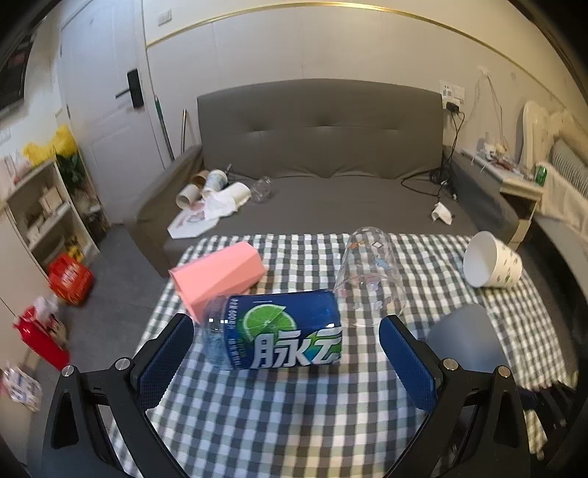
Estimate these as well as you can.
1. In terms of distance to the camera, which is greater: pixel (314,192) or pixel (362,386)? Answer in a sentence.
Pixel (314,192) is deeper.
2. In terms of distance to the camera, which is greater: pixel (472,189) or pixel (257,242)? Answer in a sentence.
Pixel (472,189) is deeper.
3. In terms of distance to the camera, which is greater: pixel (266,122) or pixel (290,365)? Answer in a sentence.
Pixel (266,122) is deeper.
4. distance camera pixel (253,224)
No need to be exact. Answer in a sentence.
The depth is 29 inches.
